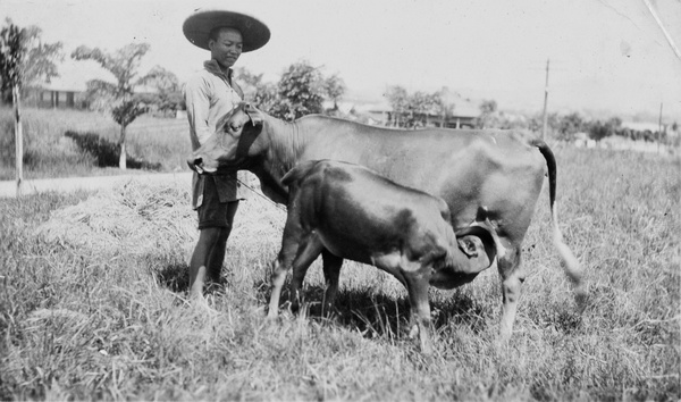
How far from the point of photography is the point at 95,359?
11.1ft

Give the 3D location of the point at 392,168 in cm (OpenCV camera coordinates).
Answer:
(40, -25, 447)

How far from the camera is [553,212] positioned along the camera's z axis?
15.9 ft

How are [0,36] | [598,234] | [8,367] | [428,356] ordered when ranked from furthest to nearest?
[0,36] → [598,234] → [428,356] → [8,367]

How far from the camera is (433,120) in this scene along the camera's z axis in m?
51.4

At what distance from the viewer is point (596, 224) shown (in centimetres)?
803

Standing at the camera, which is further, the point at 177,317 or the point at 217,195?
the point at 217,195

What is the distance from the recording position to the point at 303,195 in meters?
4.08

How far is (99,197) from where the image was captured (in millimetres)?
8352

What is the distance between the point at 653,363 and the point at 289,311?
8.36 ft

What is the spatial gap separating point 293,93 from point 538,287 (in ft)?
54.4

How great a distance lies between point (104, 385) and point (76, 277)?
179cm

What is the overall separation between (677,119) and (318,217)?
346 centimetres

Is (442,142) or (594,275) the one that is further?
(594,275)

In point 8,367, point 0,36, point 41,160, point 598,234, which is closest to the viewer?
point 8,367

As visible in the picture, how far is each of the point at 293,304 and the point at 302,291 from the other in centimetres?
37

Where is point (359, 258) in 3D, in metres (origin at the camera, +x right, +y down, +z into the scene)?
(0.13, 0.40, 4.01)

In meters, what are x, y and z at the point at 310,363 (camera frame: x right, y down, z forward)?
(-0.19, 1.02, 3.56)

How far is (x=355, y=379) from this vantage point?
330 cm

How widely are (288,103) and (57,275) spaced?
1688 cm

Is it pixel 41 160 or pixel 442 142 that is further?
pixel 41 160

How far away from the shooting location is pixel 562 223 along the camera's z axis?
7953 mm

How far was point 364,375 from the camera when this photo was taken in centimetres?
340
